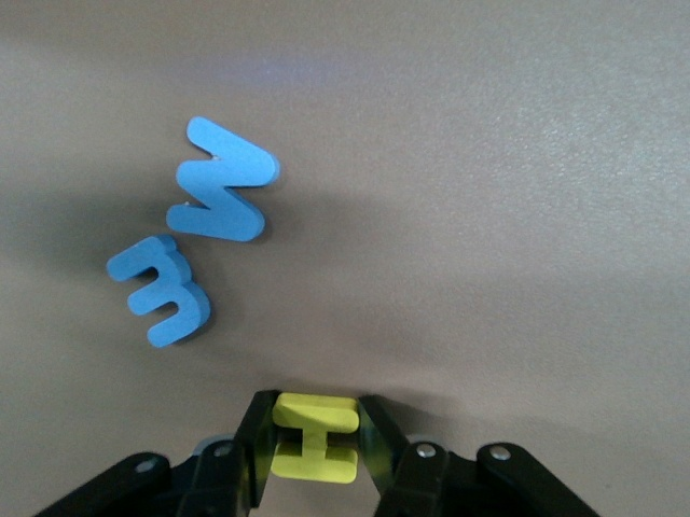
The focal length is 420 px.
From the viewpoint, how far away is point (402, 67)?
131mm

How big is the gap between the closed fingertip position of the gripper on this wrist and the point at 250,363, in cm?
3.4

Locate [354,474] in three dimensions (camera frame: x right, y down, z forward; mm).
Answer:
(2, 75, 145)

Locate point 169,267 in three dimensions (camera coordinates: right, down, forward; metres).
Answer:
(-0.061, 0.003, 0.142)

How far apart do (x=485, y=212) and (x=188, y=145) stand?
4.04 inches

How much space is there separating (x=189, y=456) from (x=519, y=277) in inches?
5.61

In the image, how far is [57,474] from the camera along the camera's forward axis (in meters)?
0.173

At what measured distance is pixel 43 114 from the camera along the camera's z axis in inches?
5.76

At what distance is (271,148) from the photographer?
5.51 inches

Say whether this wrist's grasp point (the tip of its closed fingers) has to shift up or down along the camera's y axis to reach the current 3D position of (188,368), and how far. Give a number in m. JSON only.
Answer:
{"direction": "up", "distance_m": 0.018}

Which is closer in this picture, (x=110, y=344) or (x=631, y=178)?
(x=631, y=178)

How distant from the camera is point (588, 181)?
0.131 meters

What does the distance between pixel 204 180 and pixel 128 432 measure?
10.9 centimetres

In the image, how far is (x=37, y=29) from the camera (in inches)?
5.56

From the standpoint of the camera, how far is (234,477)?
0.101 m

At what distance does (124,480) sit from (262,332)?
0.205ft

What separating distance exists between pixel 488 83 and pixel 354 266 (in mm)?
72

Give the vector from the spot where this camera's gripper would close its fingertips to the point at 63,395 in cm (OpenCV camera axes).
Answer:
(-10.4, -0.5, 0.3)

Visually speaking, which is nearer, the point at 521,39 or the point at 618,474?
the point at 521,39

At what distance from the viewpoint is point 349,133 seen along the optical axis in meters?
0.136

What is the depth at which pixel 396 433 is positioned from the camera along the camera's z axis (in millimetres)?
124

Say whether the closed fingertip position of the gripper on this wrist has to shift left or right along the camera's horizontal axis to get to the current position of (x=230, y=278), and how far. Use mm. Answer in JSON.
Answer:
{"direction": "left", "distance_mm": 31}

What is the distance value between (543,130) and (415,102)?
41 millimetres

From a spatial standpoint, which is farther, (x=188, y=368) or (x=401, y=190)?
(x=188, y=368)

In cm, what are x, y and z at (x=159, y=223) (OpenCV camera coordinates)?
(-6.8, -1.3, 14.9)
